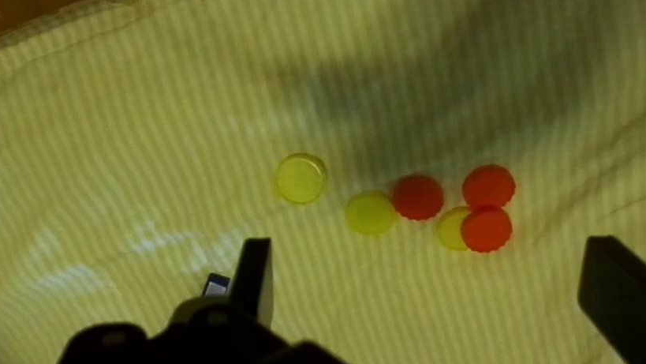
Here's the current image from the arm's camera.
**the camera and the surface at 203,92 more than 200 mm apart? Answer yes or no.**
yes

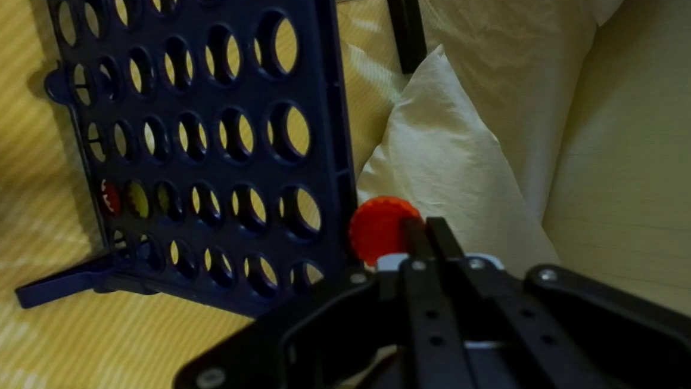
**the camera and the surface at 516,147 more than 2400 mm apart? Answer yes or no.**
no

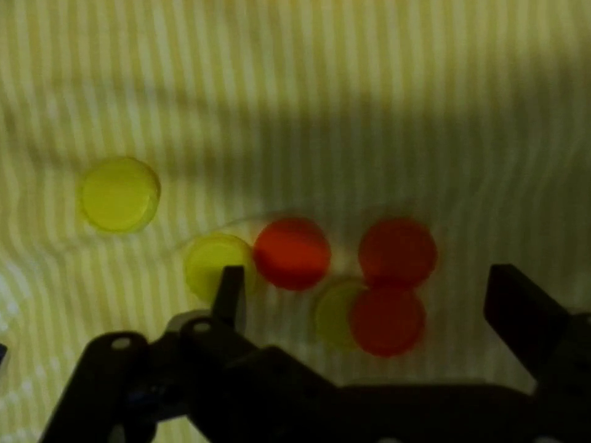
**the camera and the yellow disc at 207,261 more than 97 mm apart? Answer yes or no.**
yes

